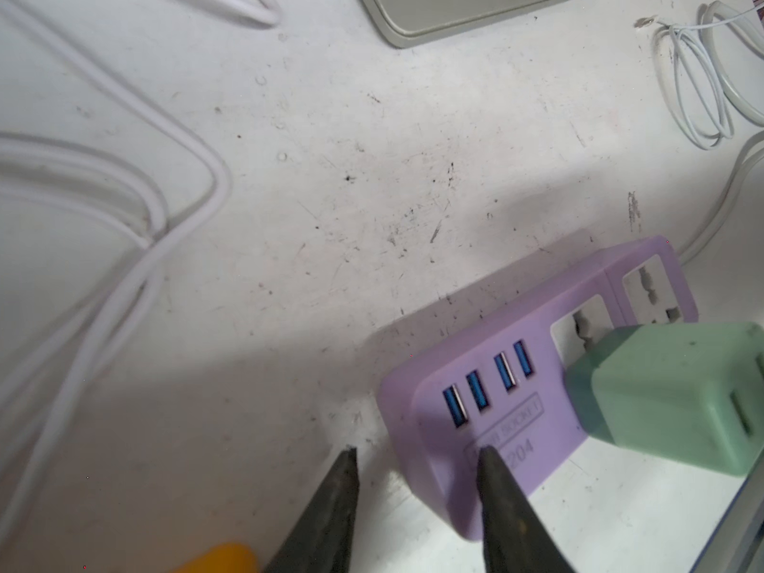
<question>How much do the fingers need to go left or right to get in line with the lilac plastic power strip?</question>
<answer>2.0 cm right</answer>
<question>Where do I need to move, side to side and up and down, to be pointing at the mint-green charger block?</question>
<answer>7.1 cm right, then 2.4 cm up</answer>
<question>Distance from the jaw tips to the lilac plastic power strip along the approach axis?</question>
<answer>About 1.6 cm</answer>
